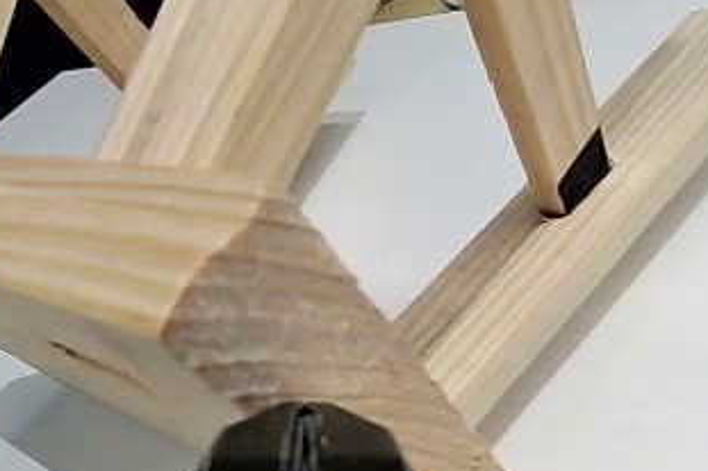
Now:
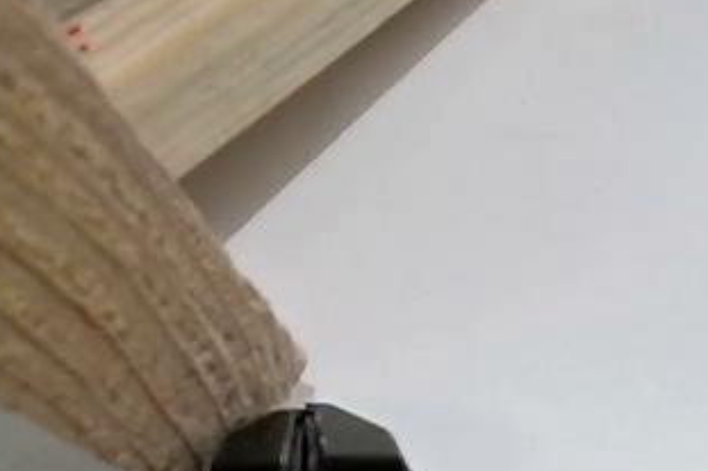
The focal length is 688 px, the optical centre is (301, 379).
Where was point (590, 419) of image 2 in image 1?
out of view
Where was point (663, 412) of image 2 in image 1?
out of view
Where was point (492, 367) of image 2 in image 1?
out of view
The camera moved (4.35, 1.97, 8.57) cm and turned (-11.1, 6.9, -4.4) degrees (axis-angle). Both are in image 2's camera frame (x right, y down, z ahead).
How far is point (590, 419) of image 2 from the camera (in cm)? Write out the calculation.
Same point in image 1: out of view, so can't triangulate
Depth by eye ≈ 9.2 cm
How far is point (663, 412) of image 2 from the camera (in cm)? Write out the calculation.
Same point in image 1: out of view, so can't triangulate
Depth by eye ≈ 9.1 cm
